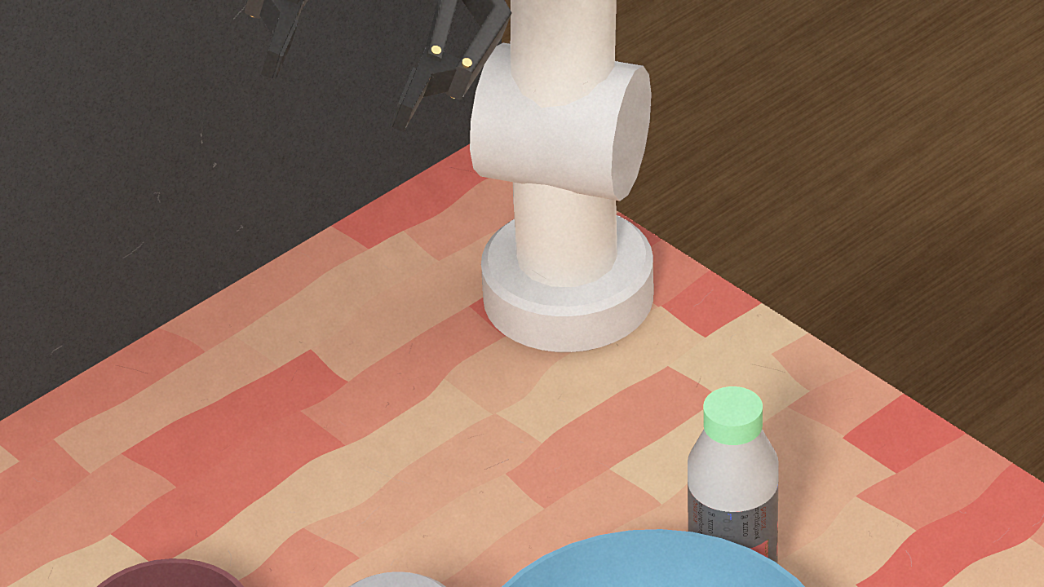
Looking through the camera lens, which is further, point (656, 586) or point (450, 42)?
point (450, 42)

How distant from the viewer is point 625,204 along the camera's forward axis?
3.55 m

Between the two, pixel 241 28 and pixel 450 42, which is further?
pixel 450 42

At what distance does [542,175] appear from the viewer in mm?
1873

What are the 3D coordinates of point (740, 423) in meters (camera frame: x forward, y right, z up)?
(1.702, 0.110, -0.065)

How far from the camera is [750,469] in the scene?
1717 millimetres

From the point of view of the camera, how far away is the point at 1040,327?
337.8 cm

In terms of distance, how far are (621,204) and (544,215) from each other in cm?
165.6

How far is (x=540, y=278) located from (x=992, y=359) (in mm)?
1483

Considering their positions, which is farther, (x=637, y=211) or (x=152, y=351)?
(x=637, y=211)

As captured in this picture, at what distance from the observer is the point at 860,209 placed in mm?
3531

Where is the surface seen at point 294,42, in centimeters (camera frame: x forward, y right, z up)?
(194.0, -13.0, 14.4)

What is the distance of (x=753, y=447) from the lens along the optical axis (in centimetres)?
171.5

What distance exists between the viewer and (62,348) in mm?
1924

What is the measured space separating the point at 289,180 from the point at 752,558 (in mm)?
422

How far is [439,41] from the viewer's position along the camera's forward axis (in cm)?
153.1

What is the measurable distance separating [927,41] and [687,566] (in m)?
2.09
